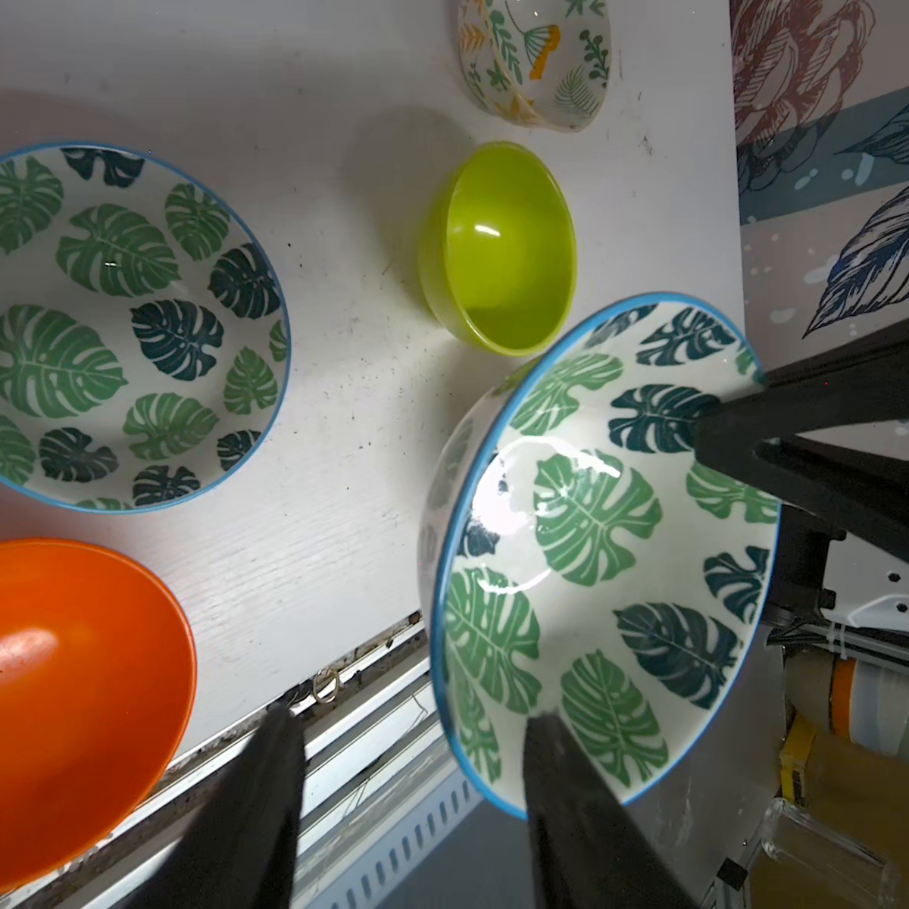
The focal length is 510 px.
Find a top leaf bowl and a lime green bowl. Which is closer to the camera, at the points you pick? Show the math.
Top leaf bowl: at (92, 310), depth ≈ 21.0 cm
Lime green bowl: at (496, 248), depth ≈ 33.1 cm
Comparison: 21.0 < 33.1
Answer: top leaf bowl
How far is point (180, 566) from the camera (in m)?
0.250
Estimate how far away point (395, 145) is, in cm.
30.8
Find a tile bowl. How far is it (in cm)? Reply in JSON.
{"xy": [531, 45], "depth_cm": 36.0}
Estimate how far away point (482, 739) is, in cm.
12.5
